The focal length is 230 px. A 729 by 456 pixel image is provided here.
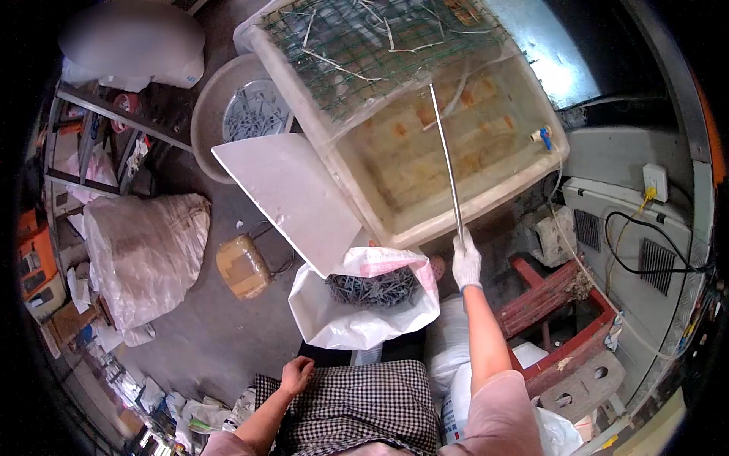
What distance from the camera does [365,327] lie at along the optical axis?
64.1 centimetres

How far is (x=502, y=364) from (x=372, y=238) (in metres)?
0.530

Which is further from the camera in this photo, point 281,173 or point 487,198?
point 487,198

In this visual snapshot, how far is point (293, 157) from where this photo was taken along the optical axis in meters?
0.620

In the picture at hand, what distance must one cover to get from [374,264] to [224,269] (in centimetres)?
63.9

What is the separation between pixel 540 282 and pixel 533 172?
414 mm

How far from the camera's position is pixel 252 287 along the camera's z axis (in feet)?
2.628

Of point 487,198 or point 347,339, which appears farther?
point 487,198

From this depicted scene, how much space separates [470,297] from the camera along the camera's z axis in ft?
1.489

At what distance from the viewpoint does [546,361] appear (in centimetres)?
55.7

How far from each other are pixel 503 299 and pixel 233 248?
48.62 inches

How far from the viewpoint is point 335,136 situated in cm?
65.0

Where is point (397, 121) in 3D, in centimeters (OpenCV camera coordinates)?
(7.8, -41.7, 78.4)

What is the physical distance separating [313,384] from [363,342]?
18.3 centimetres

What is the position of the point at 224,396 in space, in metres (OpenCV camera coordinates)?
(-1.475, 1.570, 1.510)

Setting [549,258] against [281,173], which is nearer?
[281,173]

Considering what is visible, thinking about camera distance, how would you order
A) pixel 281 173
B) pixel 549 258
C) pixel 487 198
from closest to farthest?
pixel 281 173 → pixel 487 198 → pixel 549 258

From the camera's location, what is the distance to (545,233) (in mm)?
752

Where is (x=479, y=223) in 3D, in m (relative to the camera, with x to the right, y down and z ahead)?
(0.455, -0.052, 0.959)

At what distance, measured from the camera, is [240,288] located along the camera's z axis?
79.9cm

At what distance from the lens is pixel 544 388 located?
596mm

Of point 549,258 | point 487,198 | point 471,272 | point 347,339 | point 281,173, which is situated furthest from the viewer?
point 549,258

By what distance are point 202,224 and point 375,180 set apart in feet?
3.054
